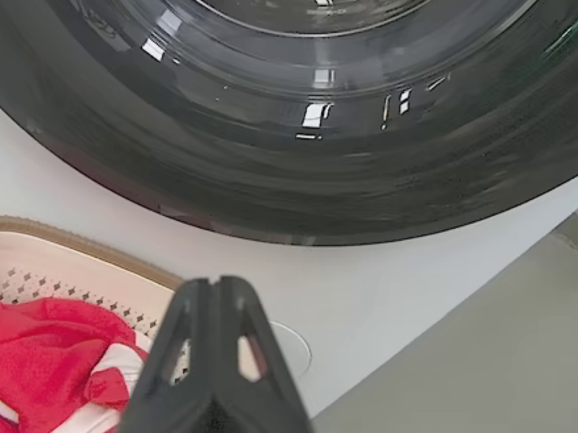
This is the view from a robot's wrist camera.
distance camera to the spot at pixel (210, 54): 43 cm
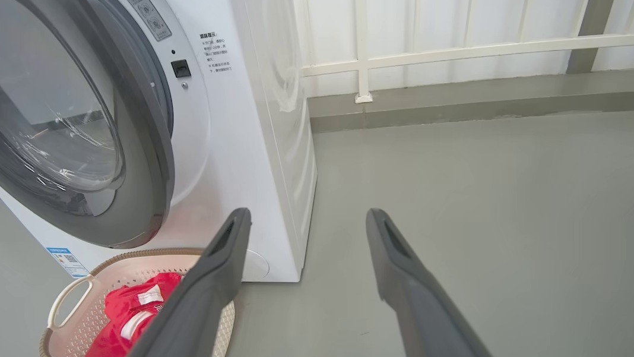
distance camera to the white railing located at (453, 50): 120 cm
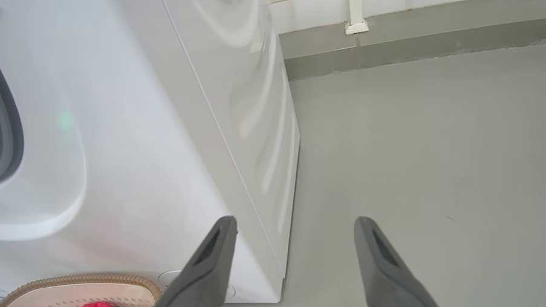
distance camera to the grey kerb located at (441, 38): 91 cm
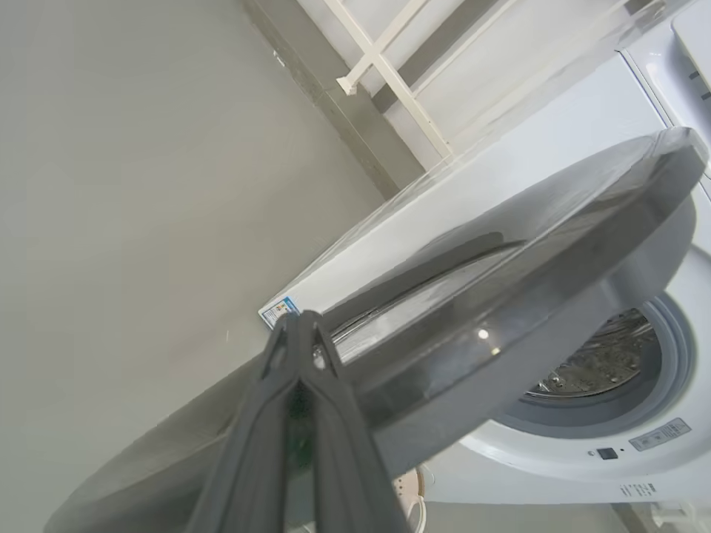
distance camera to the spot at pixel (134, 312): 63 cm
